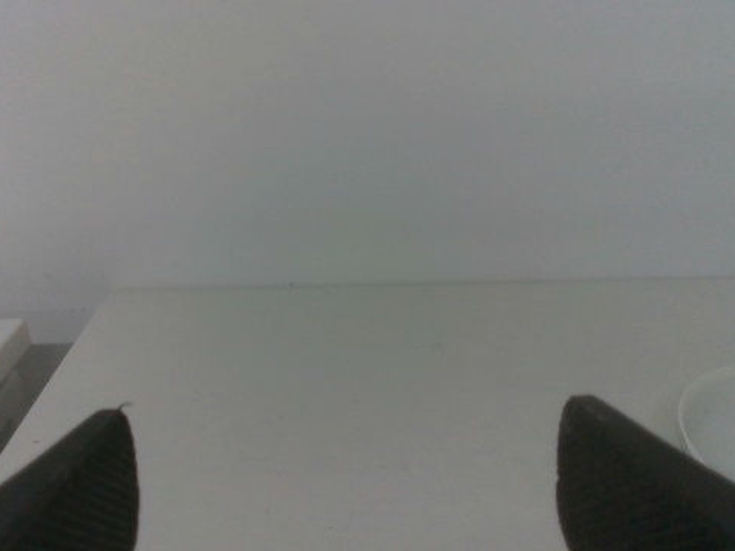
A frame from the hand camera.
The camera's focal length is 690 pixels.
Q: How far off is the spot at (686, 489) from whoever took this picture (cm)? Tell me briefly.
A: Seen from the camera, the spot at (686, 489) lies at a depth of 8.6 cm.
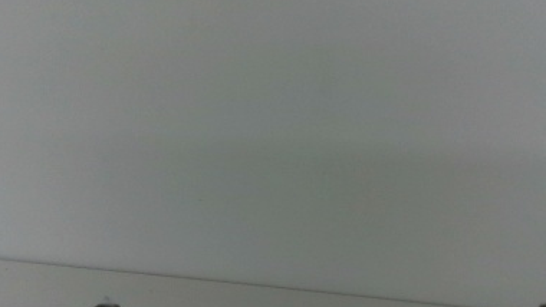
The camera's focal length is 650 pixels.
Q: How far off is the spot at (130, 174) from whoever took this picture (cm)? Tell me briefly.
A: Seen from the camera, the spot at (130, 174) lies at a depth of 63.9 cm.
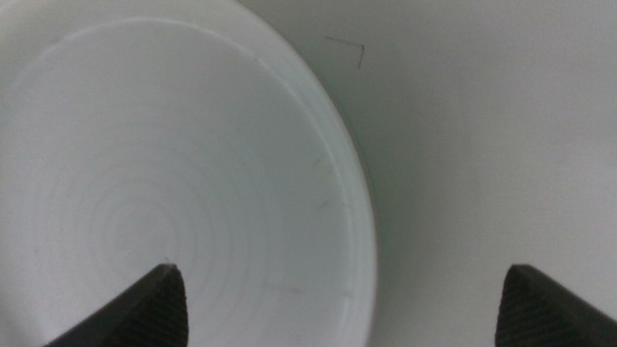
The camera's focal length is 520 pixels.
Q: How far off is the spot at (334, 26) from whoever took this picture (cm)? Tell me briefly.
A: Seen from the camera, the spot at (334, 26) lies at a depth of 17.3 cm.
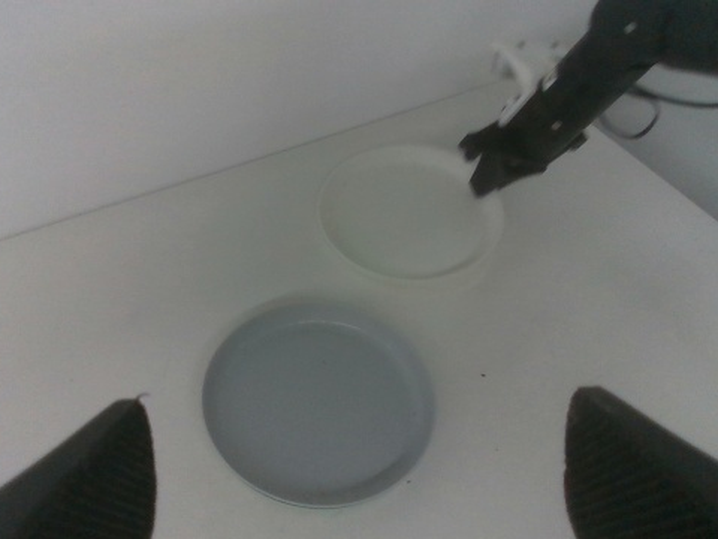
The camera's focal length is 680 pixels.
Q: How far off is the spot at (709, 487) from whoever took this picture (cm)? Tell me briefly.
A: Seen from the camera, the spot at (709, 487) lies at a depth of 8.3 cm.
